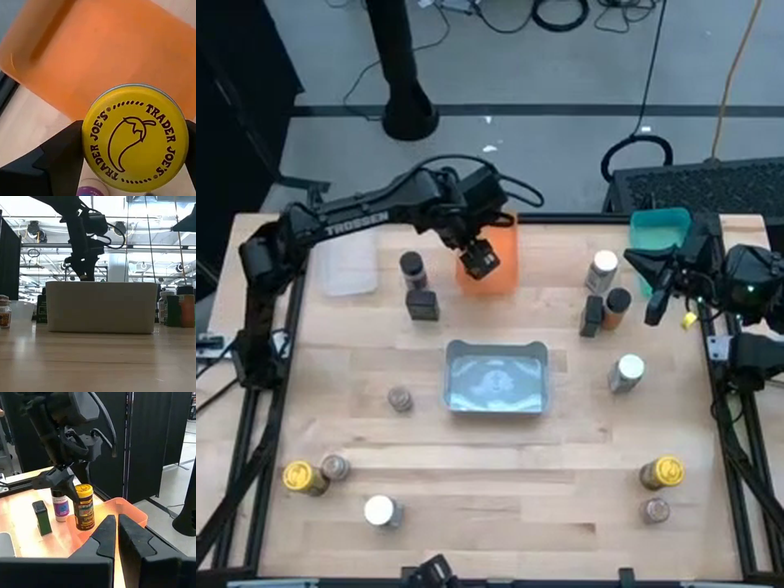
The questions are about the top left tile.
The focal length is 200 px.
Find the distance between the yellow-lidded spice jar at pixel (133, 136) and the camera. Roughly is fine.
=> 8 cm
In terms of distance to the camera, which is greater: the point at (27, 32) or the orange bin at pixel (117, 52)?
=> The orange bin at pixel (117, 52)
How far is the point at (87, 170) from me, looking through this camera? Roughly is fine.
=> 25 cm
